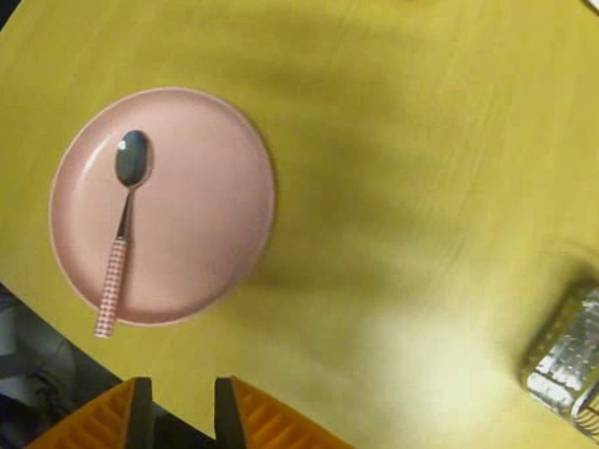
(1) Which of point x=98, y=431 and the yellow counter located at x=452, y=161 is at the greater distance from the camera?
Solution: yellow counter located at x=452, y=161
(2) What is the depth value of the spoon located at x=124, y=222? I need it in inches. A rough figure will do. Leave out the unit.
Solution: 13
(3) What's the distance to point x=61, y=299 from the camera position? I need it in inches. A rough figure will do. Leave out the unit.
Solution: 14
